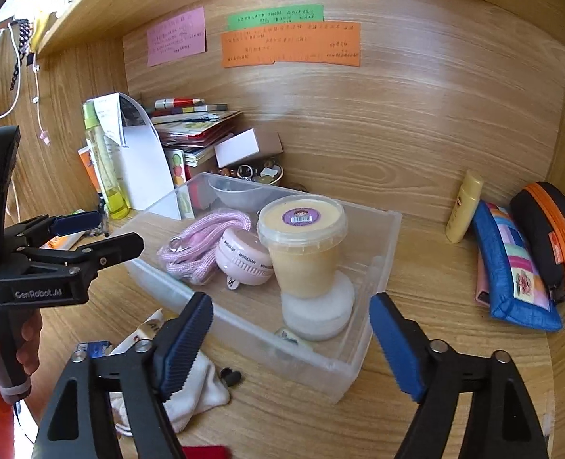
(1) Give me the depth of pixel column 418, row 145. Measure in millimetres. Format: JSON
Solution: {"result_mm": 283}
(2) Pixel column 150, row 323 and pixel column 384, row 150: which is further from the camera? Format: JSON
Solution: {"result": "pixel column 384, row 150"}
(3) Find the distance between pixel column 273, row 182 and the camera. Measure in millimetres. Format: JSON
Solution: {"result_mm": 328}
(4) Check whether the distance from the camera to pixel column 307, row 77 is below 700 mm. Format: JSON
Solution: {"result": true}
